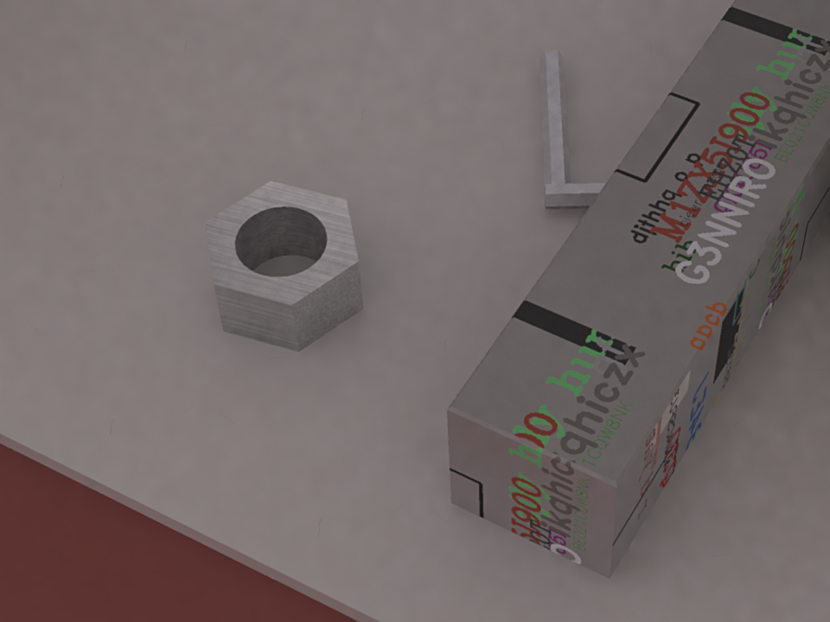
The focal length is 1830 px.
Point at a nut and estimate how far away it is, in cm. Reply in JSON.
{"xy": [280, 234], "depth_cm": 50.4}
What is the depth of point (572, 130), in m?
0.536
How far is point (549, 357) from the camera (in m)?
0.433
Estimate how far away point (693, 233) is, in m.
0.455
